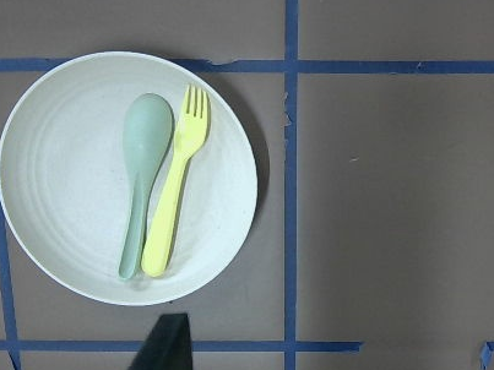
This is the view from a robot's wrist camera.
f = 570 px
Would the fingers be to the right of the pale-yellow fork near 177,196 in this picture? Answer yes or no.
Yes.
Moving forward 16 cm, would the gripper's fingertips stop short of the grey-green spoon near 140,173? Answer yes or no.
Yes.
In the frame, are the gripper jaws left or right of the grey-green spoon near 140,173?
Right.
